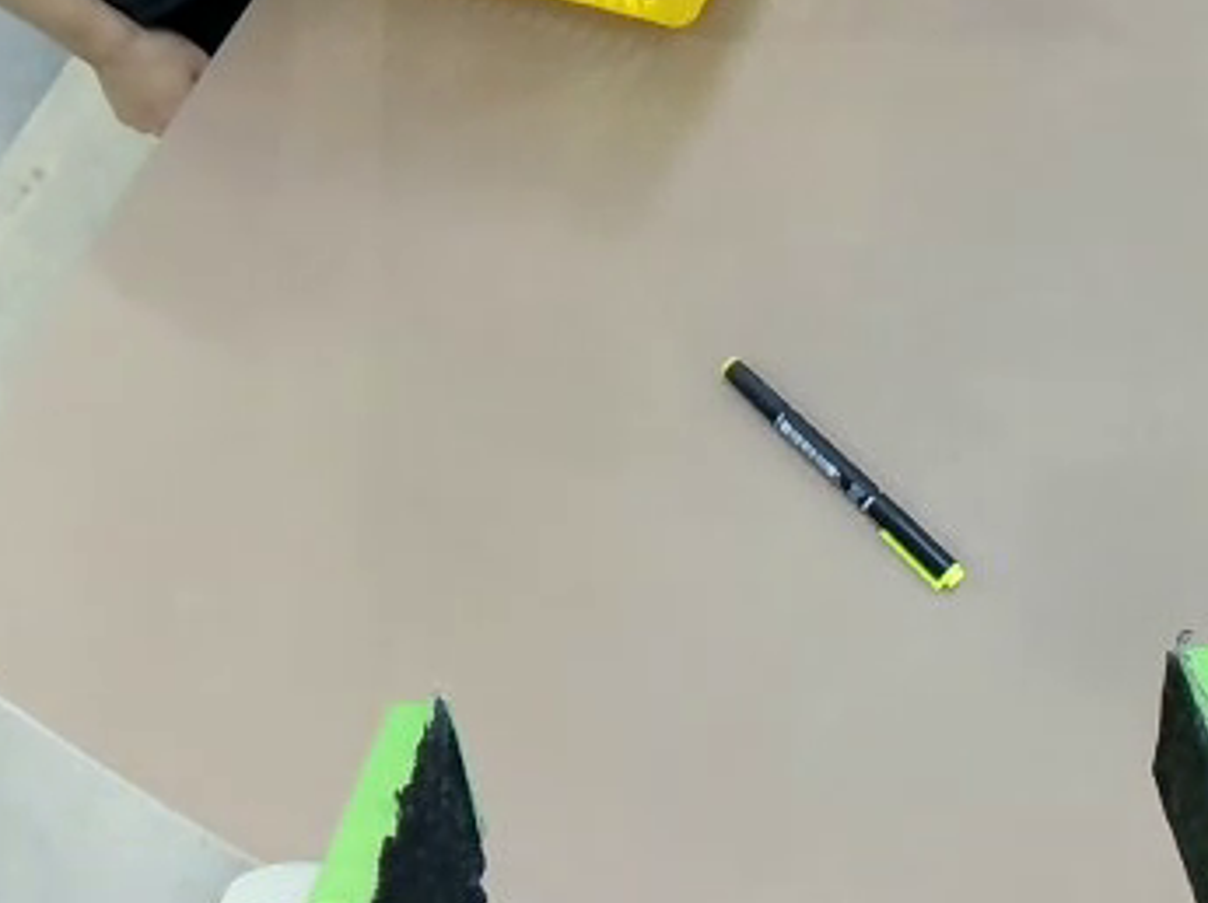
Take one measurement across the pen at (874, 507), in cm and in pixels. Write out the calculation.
Real size ≈ 13.3 cm
Edges: (725, 368), (958, 586)
Size in pixels = √((958 − 725)² + (586 − 368)²) = 319 px
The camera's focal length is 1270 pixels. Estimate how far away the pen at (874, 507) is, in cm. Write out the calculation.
Depth = focal length × real size / size in pixels = 1270 × 13.3 / 319 = 52.9 cm
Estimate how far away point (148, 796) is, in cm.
48.2
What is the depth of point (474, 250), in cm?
57.8
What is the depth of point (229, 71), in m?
0.64
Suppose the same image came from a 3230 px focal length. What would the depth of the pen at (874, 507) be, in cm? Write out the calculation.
Depth = focal length × real size / size in pixels = 3230 × 13.3 / 319 = 134.7 cm
